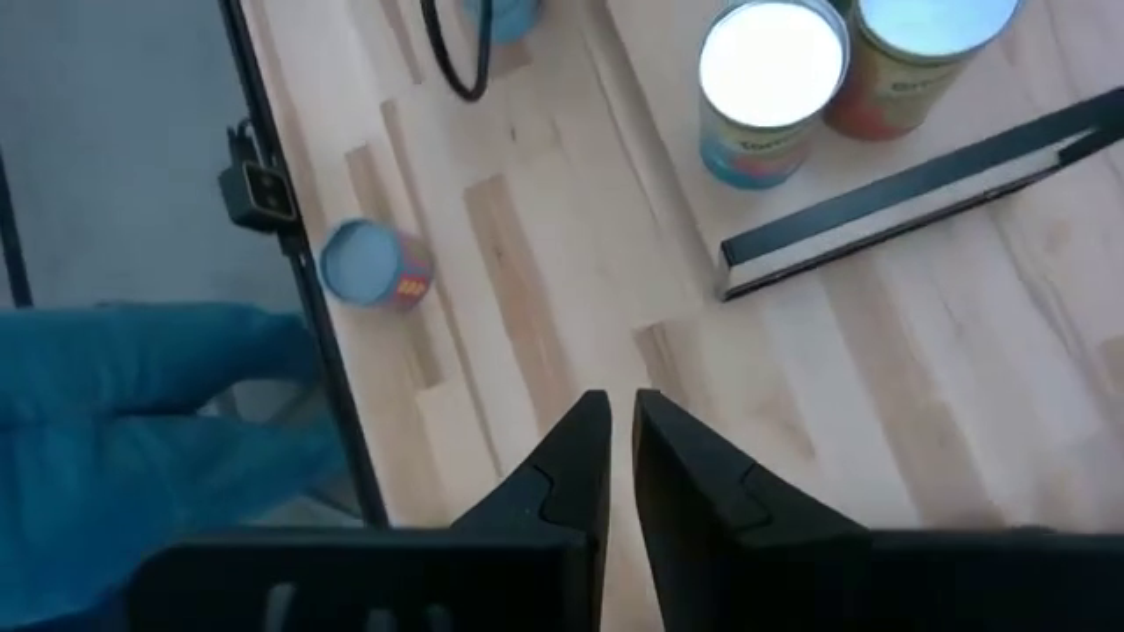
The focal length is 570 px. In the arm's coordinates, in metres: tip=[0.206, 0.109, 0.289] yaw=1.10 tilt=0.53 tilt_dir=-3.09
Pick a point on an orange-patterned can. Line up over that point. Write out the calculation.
Orange-patterned can: at (919, 37)
Spot straight below the gripper: (707, 384)
Offset right in the image ≈ 0.102 m
Offset up in the image ≈ 0.155 m
Image right, in the arm's axes = (cos(yaw), sin(yaw)) = (cos(1.10), sin(1.10)) = (0.454, 0.891)
Image up, in the arm's axes = (-sin(yaw), cos(yaw)) = (-0.891, 0.454)
Move = offset right × image right + offset up × image up = 0.102 × (0.454, 0.891) + 0.155 × (-0.891, 0.454) = (-0.092, 0.161) m
Goal = tip + move = (0.206, 0.109) + (-0.092, 0.161) = (0.114, 0.270) m
Distance to move = √((-0.092)² + 0.161²) = 0.185 m
Lined up already (within 0.02 m)? 0.185 ≥ 0.02, so no
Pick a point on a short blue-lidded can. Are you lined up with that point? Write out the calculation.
Short blue-lidded can: at (775, 55)
Spot straight below the gripper: (707, 384)
Offset right in the image ≈ 0.042 m
Offset up in the image ≈ 0.156 m
Image right, in the arm's axes = (cos(yaw), sin(yaw)) = (cos(1.10), sin(1.10)) = (0.454, 0.891)
Image up, in the arm's axes = (-sin(yaw), cos(yaw)) = (-0.891, 0.454)
Move = offset right × image right + offset up × image up = 0.042 × (0.454, 0.891) + 0.156 × (-0.891, 0.454) = (-0.120, 0.108) m
Goal = tip + move = (0.206, 0.109) + (-0.120, 0.108) = (0.086, 0.217) m
Distance to move = √((-0.120)² + 0.108²) = 0.161 m
Lined up (within 0.02 m)? 0.161 ≥ 0.02, so no
